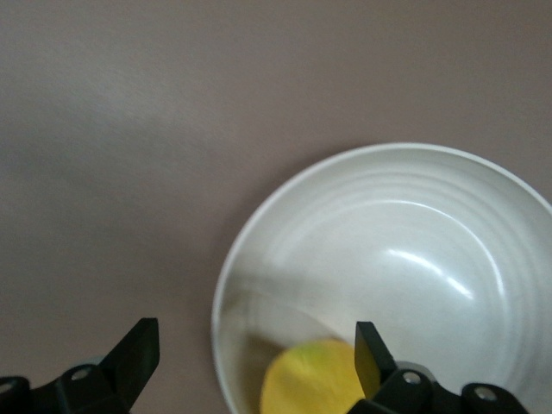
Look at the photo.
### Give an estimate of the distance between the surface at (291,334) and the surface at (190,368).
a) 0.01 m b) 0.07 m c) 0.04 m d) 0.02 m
b)

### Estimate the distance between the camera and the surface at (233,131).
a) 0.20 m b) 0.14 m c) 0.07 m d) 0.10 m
a)

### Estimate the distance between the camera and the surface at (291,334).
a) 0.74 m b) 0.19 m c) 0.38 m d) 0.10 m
b)

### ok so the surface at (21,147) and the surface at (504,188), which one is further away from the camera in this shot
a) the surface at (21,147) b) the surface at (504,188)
a)

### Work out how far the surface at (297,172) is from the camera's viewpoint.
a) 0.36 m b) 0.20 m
b)

